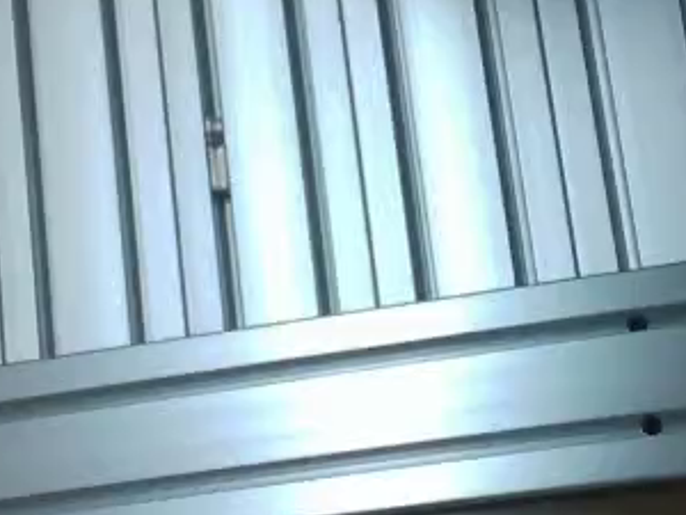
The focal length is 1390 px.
[request] How far back from the lens is the point at (351, 3), in centimeters? Round it. Return JSON.
[reply] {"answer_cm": 45}
[request] The point at (168, 461) — depth, in centimeters? Round it. Return JSON.
[reply] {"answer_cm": 43}
[request] please estimate depth for the point at (579, 127)
Measure in centimeters. Round it. Return JSON.
[reply] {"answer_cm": 43}
[request] From the camera, how far is the point at (591, 113), in centimeters? Round it. Return JSON.
[reply] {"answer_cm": 43}
[request] How far does the camera sit from the point at (129, 236), in centimeters? Round it. Return JSON.
[reply] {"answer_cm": 45}
[request] Say how far the point at (579, 127) is from the point at (168, 461). Measure in centimeters. Round it. Return JSON.
[reply] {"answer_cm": 16}
